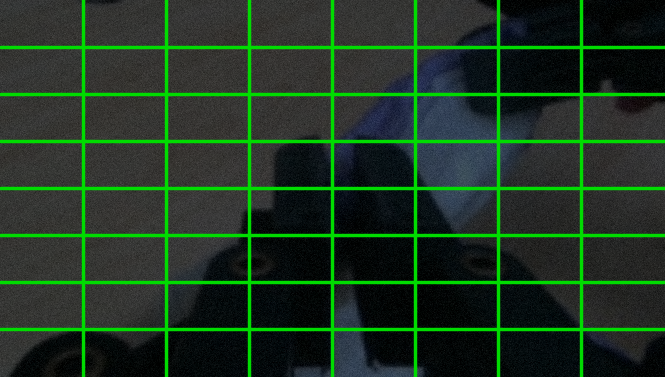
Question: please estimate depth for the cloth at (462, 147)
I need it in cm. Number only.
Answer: 16.7

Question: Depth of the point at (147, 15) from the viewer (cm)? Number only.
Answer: 34.9

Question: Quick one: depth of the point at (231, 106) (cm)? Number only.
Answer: 30.1

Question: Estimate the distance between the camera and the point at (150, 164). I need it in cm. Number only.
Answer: 25.9

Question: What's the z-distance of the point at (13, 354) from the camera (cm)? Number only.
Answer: 18.4

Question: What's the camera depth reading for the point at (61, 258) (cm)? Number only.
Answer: 21.4

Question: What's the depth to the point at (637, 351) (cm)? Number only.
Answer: 24.3

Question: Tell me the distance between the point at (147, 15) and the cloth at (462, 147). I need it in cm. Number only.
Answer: 27.0

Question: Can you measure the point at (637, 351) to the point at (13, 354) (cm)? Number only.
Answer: 25.8

